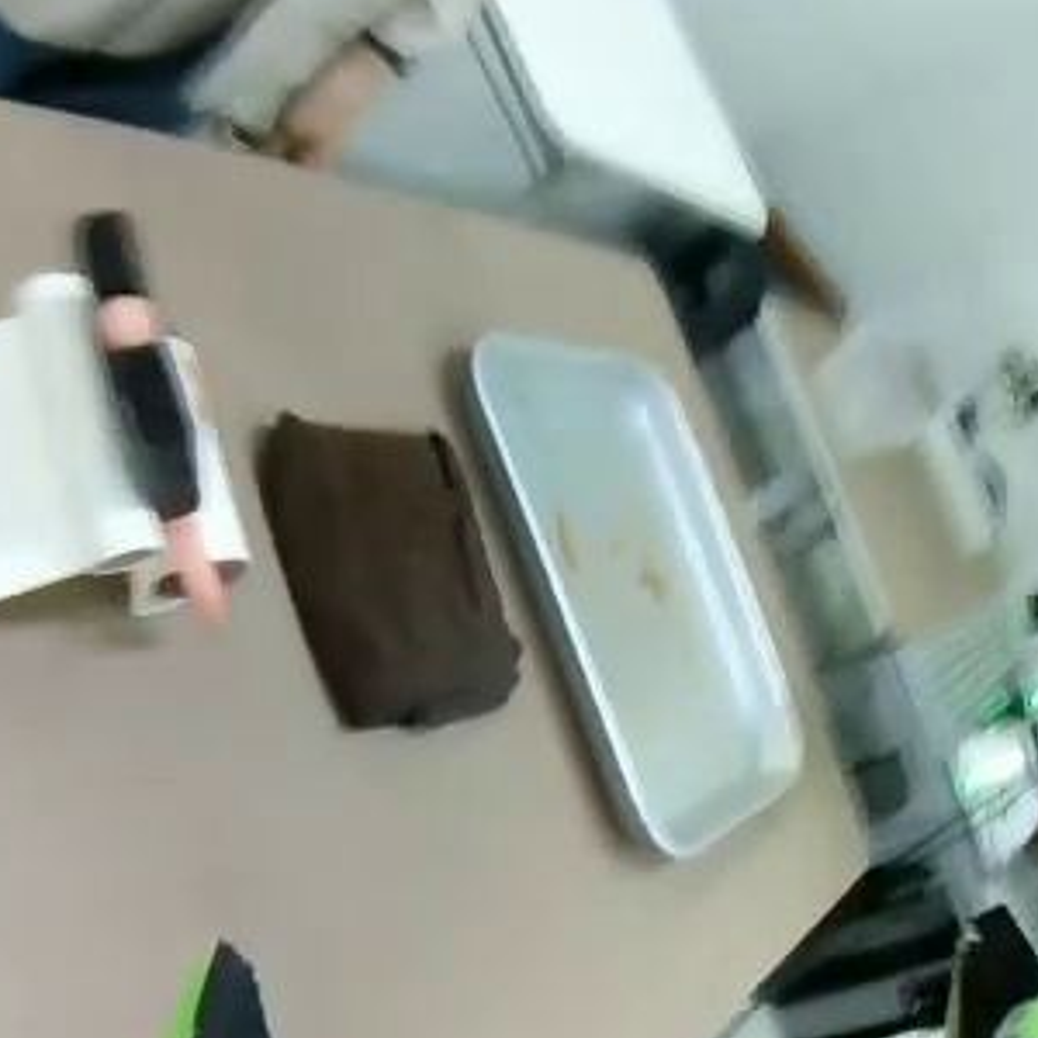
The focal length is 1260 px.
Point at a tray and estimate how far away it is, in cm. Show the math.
Pixel: (621, 531)
Opposite edges: (548, 343), (733, 824)
Apparent size = √((733 − 548)² + (824 − 343)²) = 515 px
Actual size ≈ 36.9 cm
Distance = focal length × actual size / apparent size = 1260 × 36.9 / 515 = 90.3 cm
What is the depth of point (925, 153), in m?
3.92
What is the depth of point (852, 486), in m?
2.15
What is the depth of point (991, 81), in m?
3.76
